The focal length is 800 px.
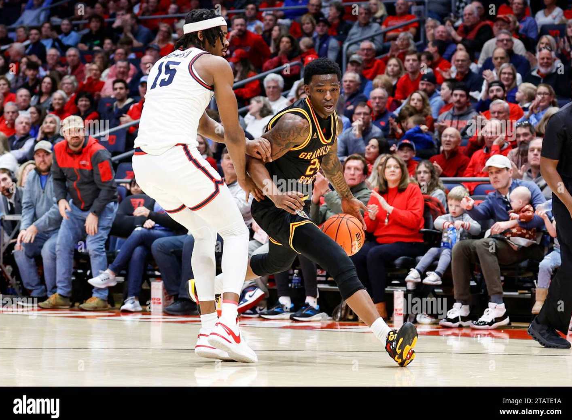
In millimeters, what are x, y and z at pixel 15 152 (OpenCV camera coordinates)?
(-4027, -860, 11935)

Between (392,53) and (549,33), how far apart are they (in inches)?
84.3

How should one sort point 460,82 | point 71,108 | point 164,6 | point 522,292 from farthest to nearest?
point 164,6 → point 71,108 → point 460,82 → point 522,292

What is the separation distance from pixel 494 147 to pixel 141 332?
13.9 feet

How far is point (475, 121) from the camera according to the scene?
9129mm

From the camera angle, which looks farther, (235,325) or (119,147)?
(119,147)

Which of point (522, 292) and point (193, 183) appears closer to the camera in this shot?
point (193, 183)

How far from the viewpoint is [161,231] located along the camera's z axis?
8.77m

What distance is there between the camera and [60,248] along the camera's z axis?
8.97 meters

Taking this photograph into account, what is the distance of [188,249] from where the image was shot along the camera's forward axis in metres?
8.20

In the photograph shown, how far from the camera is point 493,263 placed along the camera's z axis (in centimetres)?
698

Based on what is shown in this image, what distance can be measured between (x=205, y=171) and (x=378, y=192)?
3740 mm

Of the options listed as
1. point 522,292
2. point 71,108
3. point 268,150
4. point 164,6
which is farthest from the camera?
point 164,6

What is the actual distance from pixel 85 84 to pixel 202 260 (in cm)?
978

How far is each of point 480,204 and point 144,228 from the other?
3.64 m

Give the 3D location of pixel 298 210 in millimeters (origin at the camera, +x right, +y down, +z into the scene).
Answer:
(71, 1, 4473)

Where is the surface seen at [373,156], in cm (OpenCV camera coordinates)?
(94, -58, 865)

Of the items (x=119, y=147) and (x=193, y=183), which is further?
(x=119, y=147)

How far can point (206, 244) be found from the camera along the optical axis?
15.5 ft

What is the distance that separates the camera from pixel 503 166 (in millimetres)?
7145

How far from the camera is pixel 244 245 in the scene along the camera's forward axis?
456 centimetres

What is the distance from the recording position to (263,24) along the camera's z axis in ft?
44.8

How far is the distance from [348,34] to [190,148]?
837 cm
